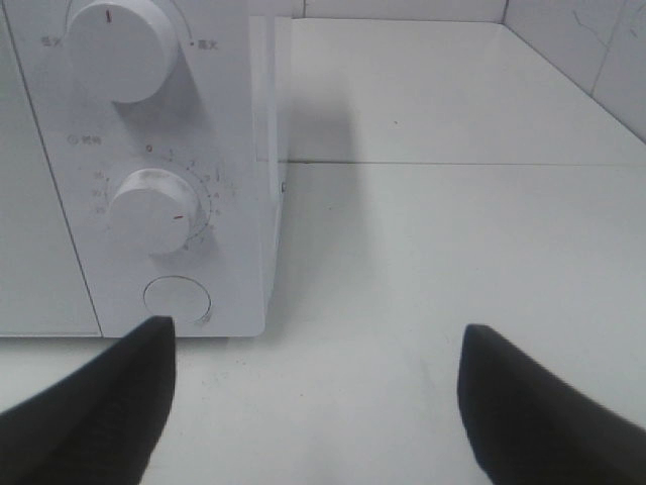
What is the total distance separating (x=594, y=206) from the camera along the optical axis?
1.459 ft

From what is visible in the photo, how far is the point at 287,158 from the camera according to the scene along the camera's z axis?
19.40 inches

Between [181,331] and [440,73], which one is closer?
[181,331]

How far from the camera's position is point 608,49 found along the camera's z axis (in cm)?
60.4

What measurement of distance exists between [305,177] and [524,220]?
0.634ft

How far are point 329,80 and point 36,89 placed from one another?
500mm

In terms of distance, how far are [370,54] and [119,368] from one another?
74.7 cm

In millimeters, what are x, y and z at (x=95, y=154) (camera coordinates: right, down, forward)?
(-100, -31, 224)

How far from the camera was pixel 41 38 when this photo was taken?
19.6 cm

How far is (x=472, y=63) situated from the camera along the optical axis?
2.449 ft

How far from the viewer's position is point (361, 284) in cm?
35.1

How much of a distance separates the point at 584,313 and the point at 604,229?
11.2 centimetres

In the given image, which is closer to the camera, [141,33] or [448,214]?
[141,33]

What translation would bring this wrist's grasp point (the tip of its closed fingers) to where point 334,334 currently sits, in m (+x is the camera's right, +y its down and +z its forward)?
(0.007, 0.037, 0.193)

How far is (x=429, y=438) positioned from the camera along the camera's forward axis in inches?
10.18

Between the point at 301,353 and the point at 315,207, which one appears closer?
the point at 301,353

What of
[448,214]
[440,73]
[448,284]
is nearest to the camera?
[448,284]

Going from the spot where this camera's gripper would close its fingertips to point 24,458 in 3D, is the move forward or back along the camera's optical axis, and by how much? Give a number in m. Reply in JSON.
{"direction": "back", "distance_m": 0.059}

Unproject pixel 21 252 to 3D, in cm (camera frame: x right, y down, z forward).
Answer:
(-14.9, 1.3, 25.2)

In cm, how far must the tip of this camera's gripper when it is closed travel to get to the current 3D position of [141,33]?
13.4

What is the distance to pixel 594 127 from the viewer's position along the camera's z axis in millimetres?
574

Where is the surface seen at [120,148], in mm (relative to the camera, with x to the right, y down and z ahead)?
(-89, -34, 222)

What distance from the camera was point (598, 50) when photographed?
62.2cm

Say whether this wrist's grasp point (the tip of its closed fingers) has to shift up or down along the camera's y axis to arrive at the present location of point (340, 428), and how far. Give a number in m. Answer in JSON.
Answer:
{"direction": "down", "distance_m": 0.074}

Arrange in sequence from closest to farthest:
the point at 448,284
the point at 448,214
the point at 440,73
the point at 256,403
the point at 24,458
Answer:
the point at 24,458
the point at 256,403
the point at 448,284
the point at 448,214
the point at 440,73

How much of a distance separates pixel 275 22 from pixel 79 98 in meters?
0.13

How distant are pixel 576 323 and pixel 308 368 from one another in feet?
0.58
